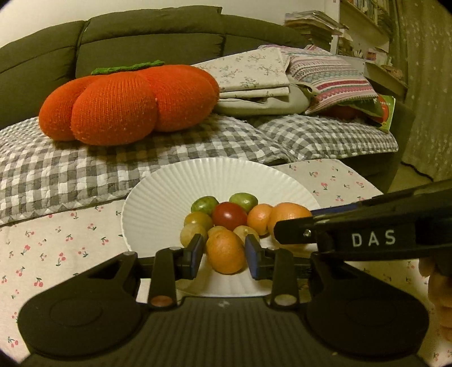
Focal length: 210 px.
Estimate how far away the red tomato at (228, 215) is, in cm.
22.2
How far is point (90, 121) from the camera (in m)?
0.22
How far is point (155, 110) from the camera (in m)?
0.27
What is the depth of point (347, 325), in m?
0.04
